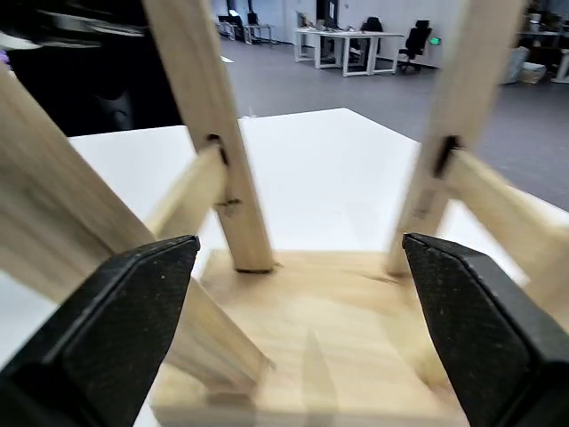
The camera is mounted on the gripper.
Point (452,299) is how far from the camera?
[A] 12 centimetres
[B] 7 centimetres
[C] 4 centimetres
[B]
Please determine how far apart point (532,225) and point (244,388) are.
[A] 26 centimetres
[B] 17 centimetres
[B]
I need to know which is nearer the camera, point (370,333) or point (159,318).
[A] point (370,333)
[B] point (159,318)
[B]
Which is farther away in this picture, point (532,225) or point (244,388)?
[A] point (532,225)
[B] point (244,388)
[B]
How far off is point (436,156) from whoever took this picture?
[A] 58 centimetres
[B] 16 centimetres
[C] 31 centimetres
[B]
